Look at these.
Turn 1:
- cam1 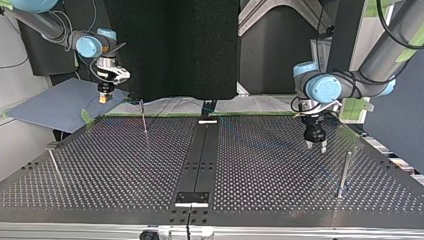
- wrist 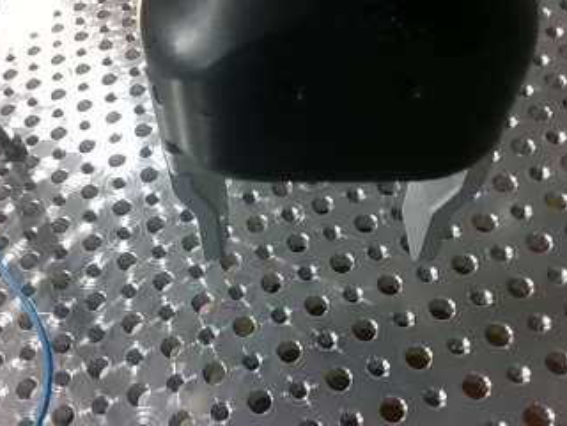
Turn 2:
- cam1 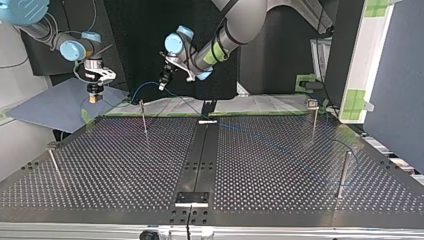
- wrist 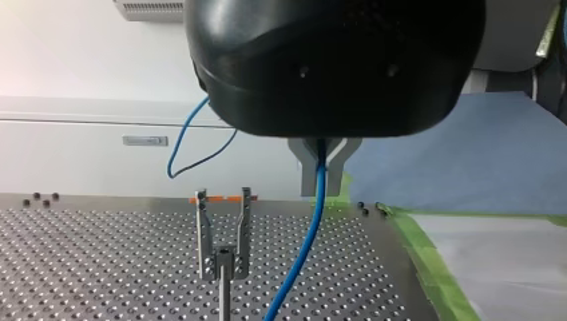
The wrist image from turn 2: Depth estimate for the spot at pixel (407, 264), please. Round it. The camera sees the spot at pixel (407, 264) at a depth of 0.51 m.
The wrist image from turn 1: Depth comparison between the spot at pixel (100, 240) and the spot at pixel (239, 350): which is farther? Between the spot at pixel (100, 240) and the spot at pixel (239, 350), the object deeper in the scene is the spot at pixel (100, 240).
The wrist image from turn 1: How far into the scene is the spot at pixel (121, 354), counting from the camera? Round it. The spot at pixel (121, 354) has a depth from the camera of 0.20 m.
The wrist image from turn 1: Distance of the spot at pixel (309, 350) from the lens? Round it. In camera coordinates, the spot at pixel (309, 350) has a depth of 0.19 m.
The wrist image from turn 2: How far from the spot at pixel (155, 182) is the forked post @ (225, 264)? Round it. The actual distance between the forked post @ (225, 264) and the spot at pixel (155, 182) is close to 0.94 m.
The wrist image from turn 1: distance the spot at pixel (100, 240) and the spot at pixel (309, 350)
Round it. The direct distance between the spot at pixel (100, 240) and the spot at pixel (309, 350) works out to 0.11 m.
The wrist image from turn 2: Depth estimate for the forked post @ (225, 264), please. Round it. The forked post @ (225, 264) has a depth from the camera of 0.27 m.
